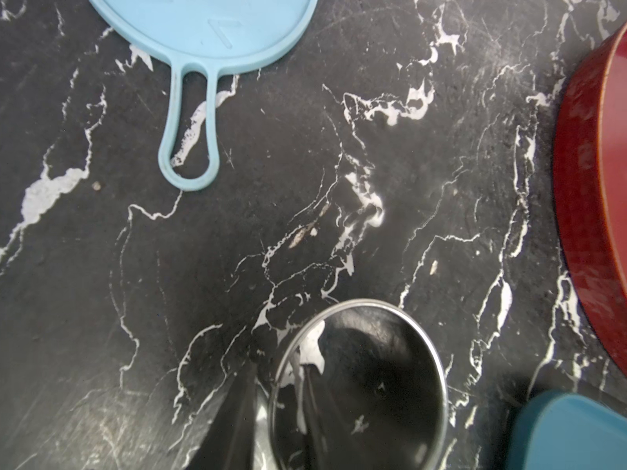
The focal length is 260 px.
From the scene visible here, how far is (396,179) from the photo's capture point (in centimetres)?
15.6

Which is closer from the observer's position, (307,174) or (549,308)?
(307,174)

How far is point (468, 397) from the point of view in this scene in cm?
16.0

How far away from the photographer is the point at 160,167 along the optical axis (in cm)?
11.0

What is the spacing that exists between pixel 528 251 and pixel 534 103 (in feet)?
0.33

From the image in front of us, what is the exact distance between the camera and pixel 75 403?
0.09m

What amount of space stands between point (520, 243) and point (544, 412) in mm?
88

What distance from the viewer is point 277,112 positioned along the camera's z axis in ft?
0.44

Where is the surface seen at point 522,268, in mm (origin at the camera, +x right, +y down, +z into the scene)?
(130, 19, 185)

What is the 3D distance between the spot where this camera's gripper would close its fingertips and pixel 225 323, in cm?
3.6

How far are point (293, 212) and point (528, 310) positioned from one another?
0.525ft

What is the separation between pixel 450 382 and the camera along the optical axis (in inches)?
6.15

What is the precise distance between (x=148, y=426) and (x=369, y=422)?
0.325ft

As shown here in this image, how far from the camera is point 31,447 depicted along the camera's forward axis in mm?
87

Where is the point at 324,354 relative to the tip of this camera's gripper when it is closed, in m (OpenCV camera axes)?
(0.016, 0.005, 0.034)

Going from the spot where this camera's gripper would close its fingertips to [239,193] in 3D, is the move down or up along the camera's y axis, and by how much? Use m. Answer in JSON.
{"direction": "up", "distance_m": 0.067}

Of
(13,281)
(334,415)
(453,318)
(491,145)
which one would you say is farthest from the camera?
(491,145)

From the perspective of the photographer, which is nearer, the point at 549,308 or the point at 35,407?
the point at 35,407

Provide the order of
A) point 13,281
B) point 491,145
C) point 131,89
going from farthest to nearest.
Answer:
point 491,145, point 131,89, point 13,281

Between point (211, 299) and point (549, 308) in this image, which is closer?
point (211, 299)

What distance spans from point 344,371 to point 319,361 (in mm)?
14

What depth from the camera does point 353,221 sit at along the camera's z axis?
144 mm

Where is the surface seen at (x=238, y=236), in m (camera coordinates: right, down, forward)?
(-0.036, 0.000, 0.121)

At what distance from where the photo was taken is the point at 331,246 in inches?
5.42

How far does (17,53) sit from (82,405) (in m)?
0.14

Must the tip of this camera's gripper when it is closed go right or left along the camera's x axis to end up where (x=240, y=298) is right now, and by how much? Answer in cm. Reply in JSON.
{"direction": "left", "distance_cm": 2.2}

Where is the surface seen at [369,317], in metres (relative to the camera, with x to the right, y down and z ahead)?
(0.025, 0.035, 0.126)
